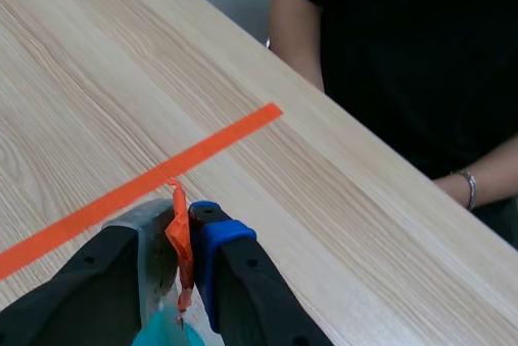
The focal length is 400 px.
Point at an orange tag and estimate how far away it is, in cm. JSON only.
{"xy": [177, 231], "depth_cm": 11.2}
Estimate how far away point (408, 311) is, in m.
0.326
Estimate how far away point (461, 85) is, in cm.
52.6
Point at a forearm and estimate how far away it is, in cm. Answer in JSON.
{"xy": [294, 27], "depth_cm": 62.1}
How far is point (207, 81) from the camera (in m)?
0.436
